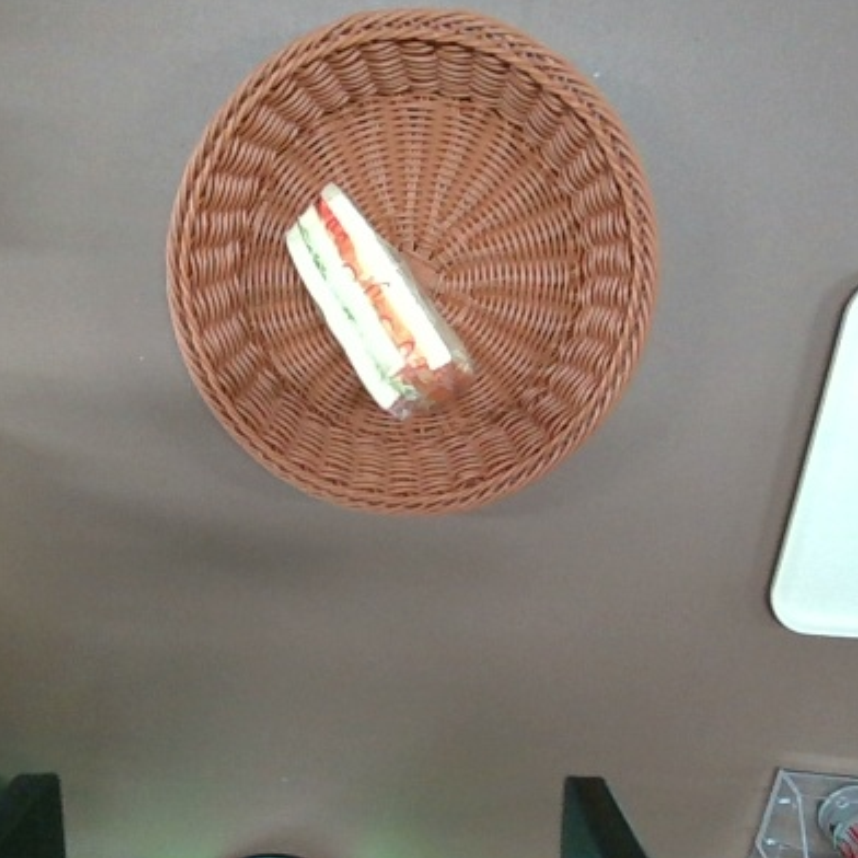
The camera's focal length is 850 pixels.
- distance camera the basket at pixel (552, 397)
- 56cm
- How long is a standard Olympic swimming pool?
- 50 metres
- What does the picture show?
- A wrapped sandwich lies in a round brown woven basket on a grey-brown surface, with part of a white tray-like object at the right and dark gripper fingers at the bottom edge.
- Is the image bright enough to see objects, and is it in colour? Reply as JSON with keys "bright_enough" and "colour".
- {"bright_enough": true, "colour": true}
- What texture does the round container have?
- Woven, wicker-like
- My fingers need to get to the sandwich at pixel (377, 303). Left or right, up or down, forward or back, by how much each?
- right by 1cm, up by 12cm and forward by 33cm
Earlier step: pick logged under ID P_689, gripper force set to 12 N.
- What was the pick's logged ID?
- P_689
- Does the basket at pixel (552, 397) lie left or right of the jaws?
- right
